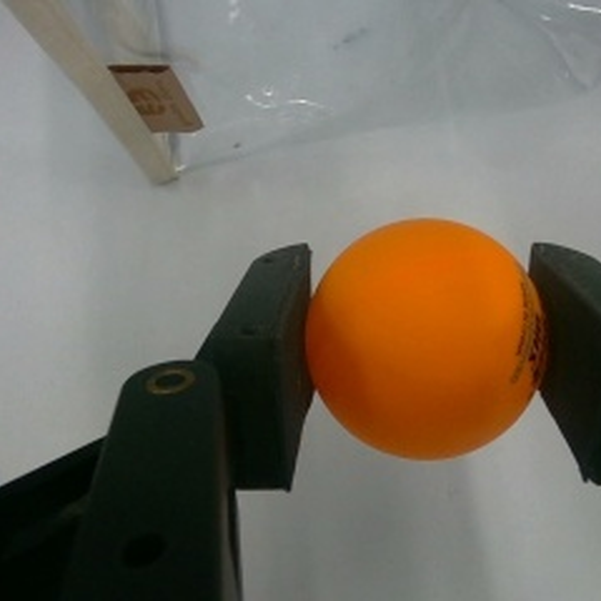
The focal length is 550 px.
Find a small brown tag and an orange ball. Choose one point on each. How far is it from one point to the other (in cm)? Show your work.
Small brown tag: pixel (148, 81), depth ≈ 15.8 cm
Orange ball: pixel (424, 321), depth ≈ 8.5 cm
Difference across the image ≈ 10.0 cm
Depth difference = 15.8 - 8.5 = 7.3 cm
Total distance = √(difference across the image² + depth difference²) = √(10.0² + 7.3²) = 12.4 cm
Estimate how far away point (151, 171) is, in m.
0.200
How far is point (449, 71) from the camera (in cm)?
20.9
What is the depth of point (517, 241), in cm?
19.3
